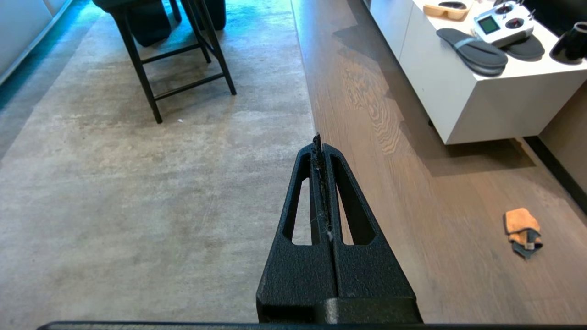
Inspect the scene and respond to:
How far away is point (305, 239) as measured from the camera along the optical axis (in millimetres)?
1021

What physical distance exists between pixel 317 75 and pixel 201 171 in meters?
0.835

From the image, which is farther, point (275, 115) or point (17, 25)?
point (17, 25)

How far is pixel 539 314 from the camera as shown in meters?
0.857

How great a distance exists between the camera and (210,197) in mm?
1165

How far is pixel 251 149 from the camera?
131.2 cm

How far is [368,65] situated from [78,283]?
1.662 meters

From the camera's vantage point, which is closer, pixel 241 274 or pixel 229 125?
pixel 241 274

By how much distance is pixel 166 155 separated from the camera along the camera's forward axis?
51.83 inches

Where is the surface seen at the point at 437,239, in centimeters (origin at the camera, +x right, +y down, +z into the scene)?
(50.5, 24.6, 101.5)

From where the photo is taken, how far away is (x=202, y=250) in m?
1.029

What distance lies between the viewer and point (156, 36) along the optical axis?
1.905 metres

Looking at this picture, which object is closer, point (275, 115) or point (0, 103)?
point (275, 115)

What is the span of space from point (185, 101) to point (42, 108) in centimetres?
77.4

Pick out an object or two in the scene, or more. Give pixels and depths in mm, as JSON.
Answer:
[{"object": "cloth", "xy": [522, 226], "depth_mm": 996}]

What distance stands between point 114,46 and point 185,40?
0.471m

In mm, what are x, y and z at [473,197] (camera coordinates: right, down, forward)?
(690, 109, 1111)

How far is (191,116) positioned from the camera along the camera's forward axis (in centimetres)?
146.9
